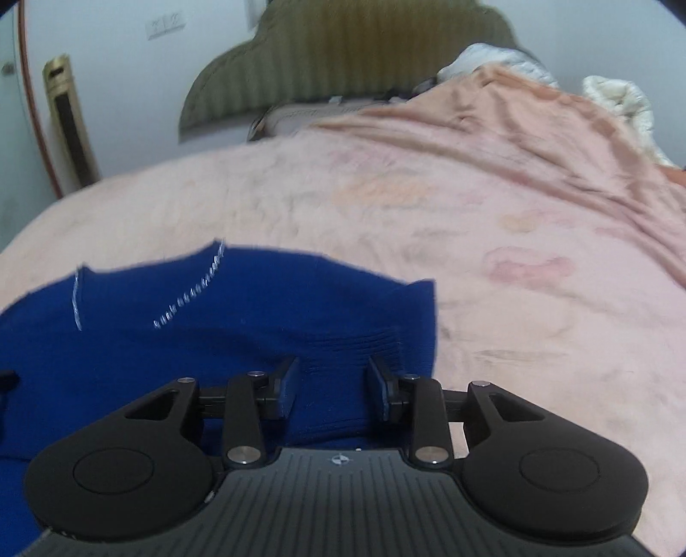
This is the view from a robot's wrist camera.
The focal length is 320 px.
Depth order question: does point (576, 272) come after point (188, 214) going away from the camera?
No.
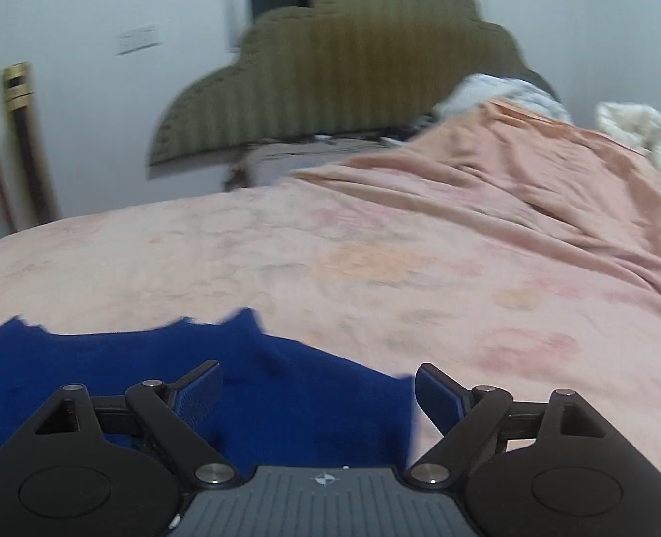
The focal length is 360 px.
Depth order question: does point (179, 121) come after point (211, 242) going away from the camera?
Yes.
